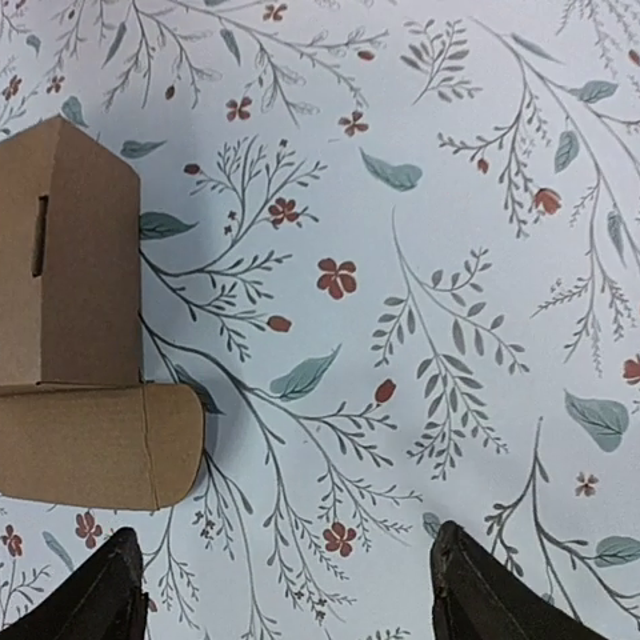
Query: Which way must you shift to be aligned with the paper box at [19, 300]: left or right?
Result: Left.
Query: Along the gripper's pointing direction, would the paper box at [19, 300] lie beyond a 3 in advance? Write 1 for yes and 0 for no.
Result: 0
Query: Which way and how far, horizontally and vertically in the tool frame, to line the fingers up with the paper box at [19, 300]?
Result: Left 3.5 in and up 1.4 in.
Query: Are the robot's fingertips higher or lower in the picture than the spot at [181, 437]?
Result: Lower.
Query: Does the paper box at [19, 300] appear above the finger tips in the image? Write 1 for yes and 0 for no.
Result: 1.
